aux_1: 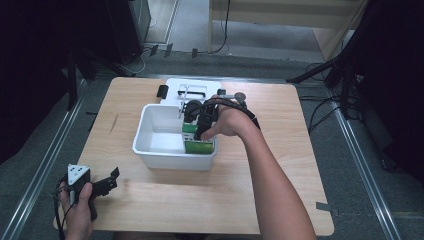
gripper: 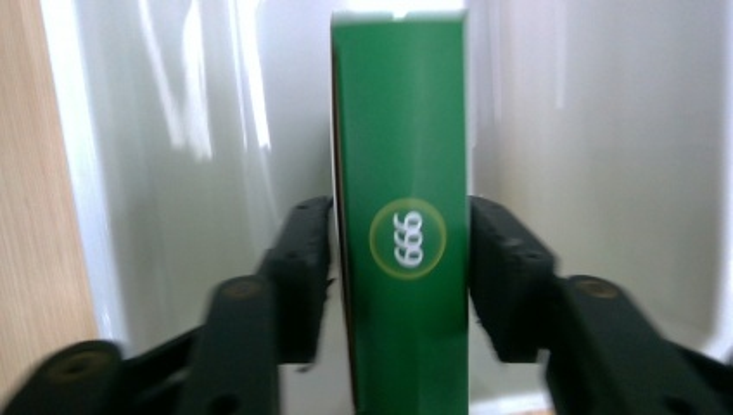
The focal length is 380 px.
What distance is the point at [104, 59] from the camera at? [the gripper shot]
206 millimeters
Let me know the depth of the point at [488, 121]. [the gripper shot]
227 millimeters
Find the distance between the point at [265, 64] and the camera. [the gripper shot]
214 millimeters
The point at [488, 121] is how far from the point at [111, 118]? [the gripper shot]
217 millimeters
